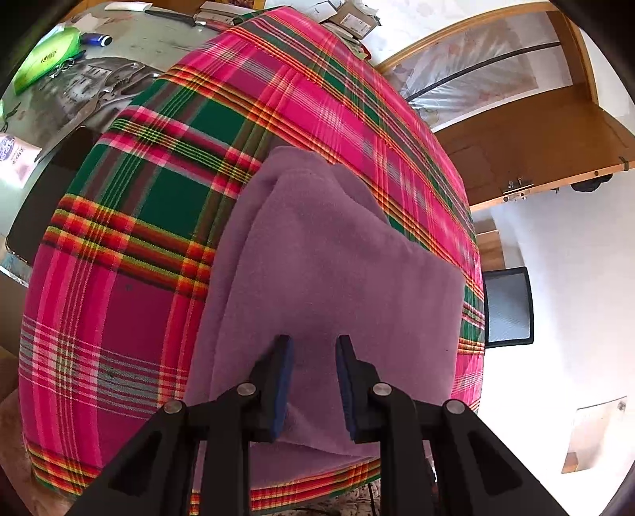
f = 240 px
Point <483, 189> to the bed at <118, 317>, how far? Report lengths in m. Return JSON.
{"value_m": 1.371}
Find the distance between the bed at <118, 317> and the camera. Report lengths in m. Return JSON.
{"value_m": 0.089}
Is it point <344, 323> or point <474, 165> that's closer to the camera? Return JSON.
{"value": "point <344, 323>"}
distance from camera to point <178, 151>? Report lengths in m. Return JSON.
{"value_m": 0.118}
Report the depth value at point <198, 190>. Report lengths in m. Return JSON.
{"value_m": 0.126}
Which is farther away in this picture, point <509, 389> or point <215, 117>? Return JSON.
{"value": "point <509, 389>"}
Is point <483, 189> nearer than 0.5 m to the camera or not? Return JSON.
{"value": false}
